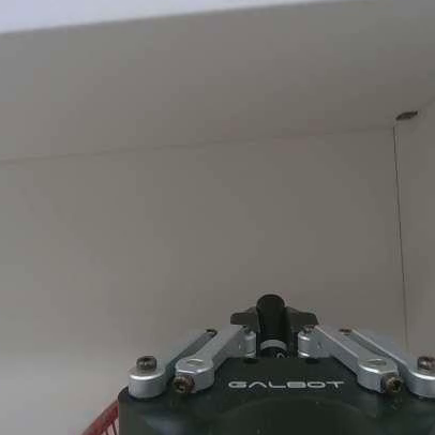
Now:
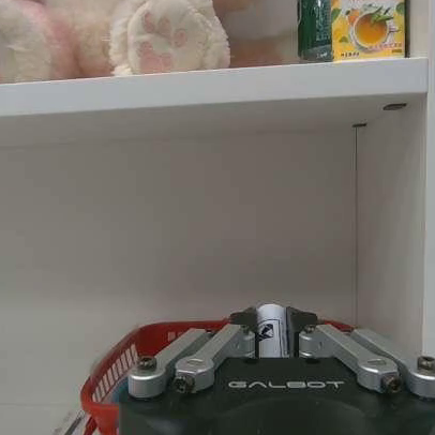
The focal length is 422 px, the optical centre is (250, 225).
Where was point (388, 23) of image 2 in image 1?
out of view
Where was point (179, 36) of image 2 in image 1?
out of view
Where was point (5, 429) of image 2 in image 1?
out of view
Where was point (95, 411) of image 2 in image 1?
out of view
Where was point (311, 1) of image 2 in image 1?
out of view
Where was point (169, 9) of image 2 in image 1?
out of view
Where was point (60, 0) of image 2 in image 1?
out of view
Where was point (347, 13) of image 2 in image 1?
out of view
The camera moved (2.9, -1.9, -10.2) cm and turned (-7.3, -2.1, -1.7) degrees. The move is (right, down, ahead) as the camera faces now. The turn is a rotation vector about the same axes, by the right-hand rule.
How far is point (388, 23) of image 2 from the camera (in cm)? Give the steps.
Match in image 1: out of view, so can't triangulate
Depth ≈ 24.0 cm
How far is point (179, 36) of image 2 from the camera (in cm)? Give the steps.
Match in image 1: out of view, so can't triangulate
Depth ≈ 24.4 cm
